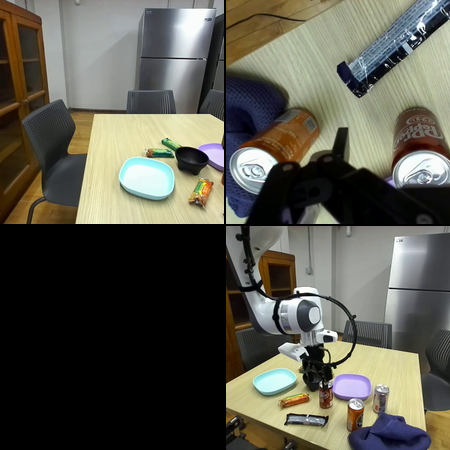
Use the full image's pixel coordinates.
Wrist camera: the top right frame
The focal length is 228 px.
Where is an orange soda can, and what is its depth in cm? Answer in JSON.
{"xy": [288, 137], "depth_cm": 23.8}
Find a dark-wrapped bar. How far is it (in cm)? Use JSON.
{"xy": [396, 47], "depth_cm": 24.1}
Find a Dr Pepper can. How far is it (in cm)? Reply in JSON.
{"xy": [421, 139], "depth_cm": 19.4}
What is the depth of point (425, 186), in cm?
9.9
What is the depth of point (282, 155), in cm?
21.8
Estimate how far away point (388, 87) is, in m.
0.276
